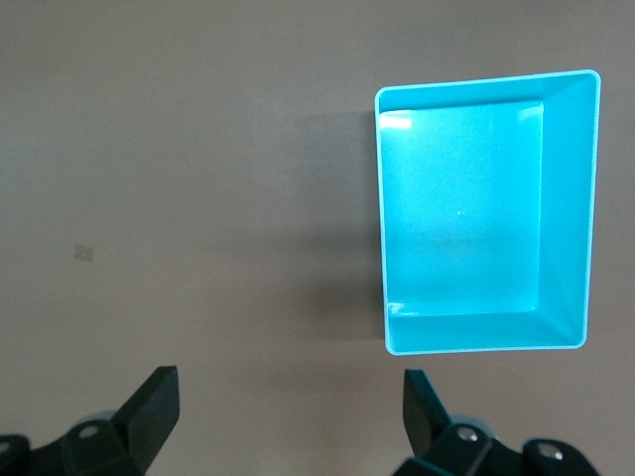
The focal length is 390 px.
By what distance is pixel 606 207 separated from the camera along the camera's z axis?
519 mm

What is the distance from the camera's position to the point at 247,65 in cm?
52.4

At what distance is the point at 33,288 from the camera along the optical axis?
1.989 ft

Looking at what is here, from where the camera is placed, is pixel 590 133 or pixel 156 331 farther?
pixel 156 331

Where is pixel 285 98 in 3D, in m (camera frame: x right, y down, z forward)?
(-0.048, -0.194, 0.528)

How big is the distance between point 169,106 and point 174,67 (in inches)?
2.08

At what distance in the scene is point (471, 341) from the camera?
1.538 ft

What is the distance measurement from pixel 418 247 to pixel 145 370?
47.2cm

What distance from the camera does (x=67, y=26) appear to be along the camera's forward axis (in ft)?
1.751

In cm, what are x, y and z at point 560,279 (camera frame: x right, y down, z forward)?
(30.7, 5.1, 48.7)

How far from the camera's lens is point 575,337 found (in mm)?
453

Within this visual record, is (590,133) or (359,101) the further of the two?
(359,101)

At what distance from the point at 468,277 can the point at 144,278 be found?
19.12 inches

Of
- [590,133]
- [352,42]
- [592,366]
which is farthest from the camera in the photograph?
[592,366]

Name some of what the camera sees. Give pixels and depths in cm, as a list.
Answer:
- box (486, 213): 53.3 cm

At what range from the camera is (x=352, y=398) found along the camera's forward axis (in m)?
0.596

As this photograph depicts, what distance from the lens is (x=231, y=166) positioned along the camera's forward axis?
1.802ft

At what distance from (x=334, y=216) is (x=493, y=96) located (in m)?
0.253
